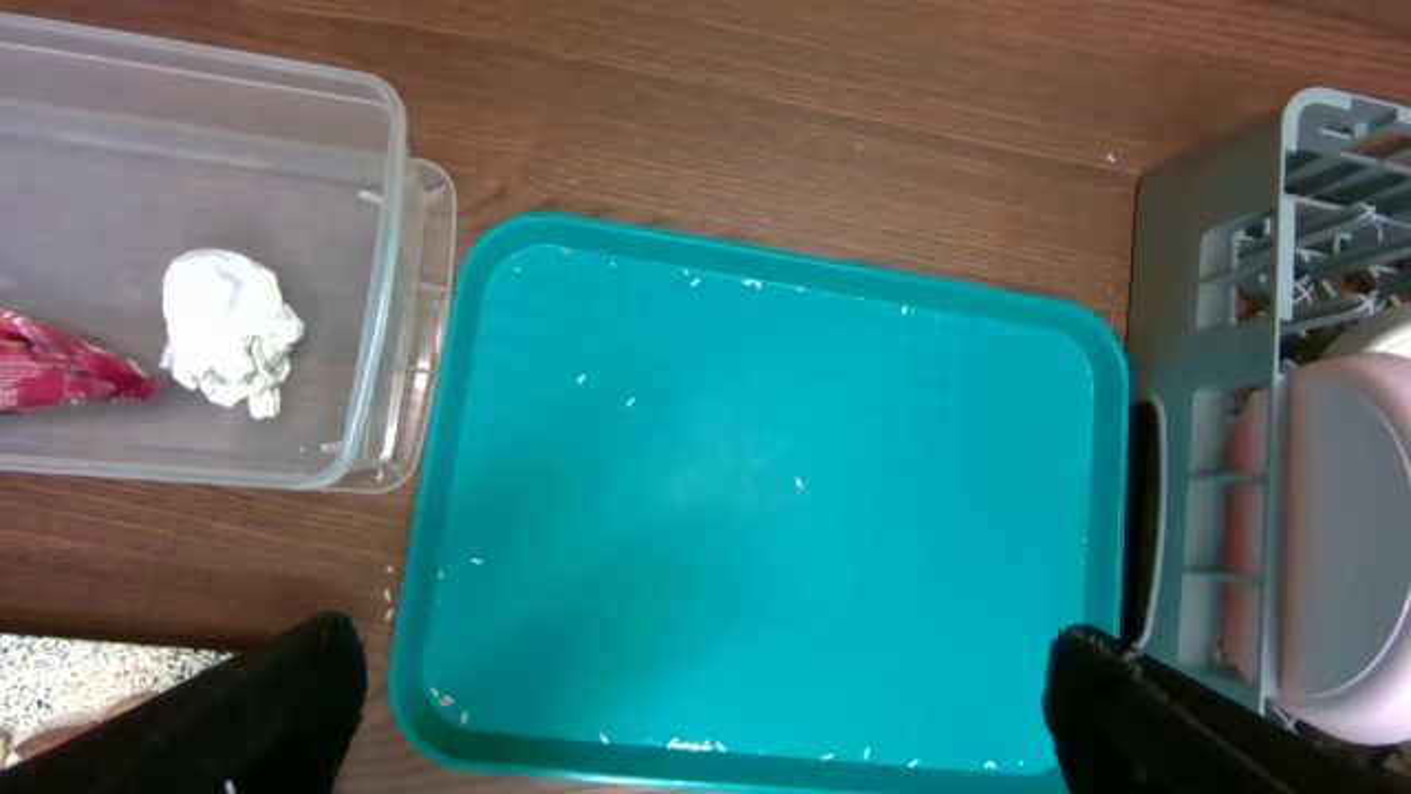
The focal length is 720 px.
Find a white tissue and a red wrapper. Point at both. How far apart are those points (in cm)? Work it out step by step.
White tissue: at (232, 320), depth: about 35.0 cm
Red wrapper: at (56, 367), depth: about 34.3 cm
Difference across the image: about 8.4 cm
Depth difference = 35.0 - 34.3 = 0.7 cm
Total distance = sqrt(difference across the image^2 + depth difference^2) = sqrt(8.4^2 + 0.7^2) = 8.4 cm
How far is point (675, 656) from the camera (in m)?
0.400
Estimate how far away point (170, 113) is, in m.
0.374
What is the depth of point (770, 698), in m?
0.405
